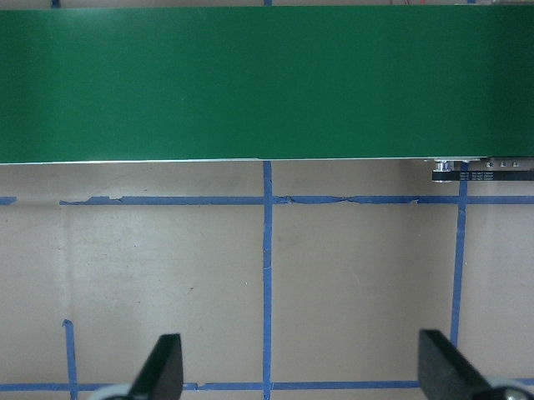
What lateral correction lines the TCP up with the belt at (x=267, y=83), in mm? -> 14 millimetres to the left
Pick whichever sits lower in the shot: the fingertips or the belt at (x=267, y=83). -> the fingertips
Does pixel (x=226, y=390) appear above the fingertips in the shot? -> no
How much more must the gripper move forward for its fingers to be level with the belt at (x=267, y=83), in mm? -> 241 millimetres
